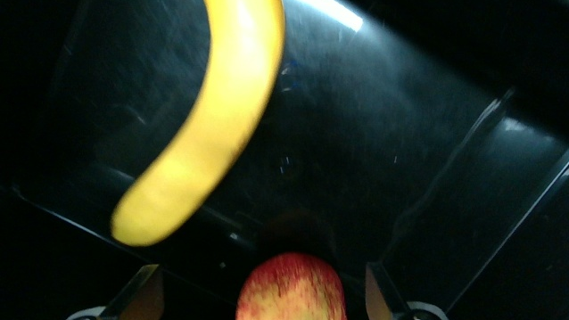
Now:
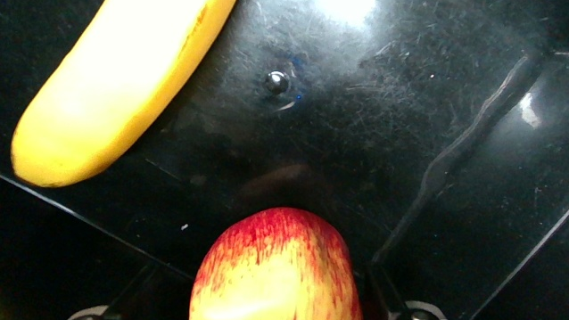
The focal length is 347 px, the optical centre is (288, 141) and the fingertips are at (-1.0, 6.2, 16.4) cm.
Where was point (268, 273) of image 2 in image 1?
[286, 303]
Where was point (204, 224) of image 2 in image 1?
[236, 262]
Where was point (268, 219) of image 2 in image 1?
[284, 263]
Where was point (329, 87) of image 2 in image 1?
[323, 168]
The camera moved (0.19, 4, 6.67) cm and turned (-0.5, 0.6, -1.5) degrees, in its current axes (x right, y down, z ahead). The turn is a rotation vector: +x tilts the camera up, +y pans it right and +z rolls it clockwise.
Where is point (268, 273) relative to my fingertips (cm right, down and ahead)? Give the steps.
Same point in image 1: (286, 303)
Lens distortion: small, but the point shifts too little to triangulate reliably
Estimated depth ≈ 11.8 cm
Right of the camera = (x − centre x) × depth / focal length = (268 − 288) × 11.8 / 347 = -0.7 cm
Down from the camera = (y − centre y) × depth / focal length = (273 − 141) × 11.8 / 347 = 4.5 cm
Offset = (right, down, depth) − fingertips = (-0.7, 4.5, 11.8) − (-1.0, 6.2, 16.4) = (0.3, -1.7, -4.6) cm
Is that point where the fingertips would close? no
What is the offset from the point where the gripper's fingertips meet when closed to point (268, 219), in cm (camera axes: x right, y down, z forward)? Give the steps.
Same point in image 1: (284, 263)
Lens distortion: small
Corrected for the turn = (284, 263) rotated by (0.5, -0.6, 1.5) degrees = (277, 259)
Shift in y = 259 − 219 = 40 px
Pixels from centre = 259 − 141 = 118 px
Depth = (focal length × move down − pixels from centre × move ahead) / shift = (347 × 4 − 118 × 6.67) / 40 = (1388 − 787.06) / 40 = 600.94 / 40 = 15.0 cm
Right of the camera = (x − centre x) × depth / focal length = (268 − 288) × 15.0 / 347 = -0.9 cm
Down from the camera = (y − centre y) × depth / focal length = (219 − 141) × 15.0 / 347 = 3.4 cm
Offset = (right, down, depth) − fingertips = (-0.9, 3.4, 15.0) − (-1.0, 6.2, 16.4) = (0.1, -2.8, -1.4) cm
Is that point where the fingertips would close? no
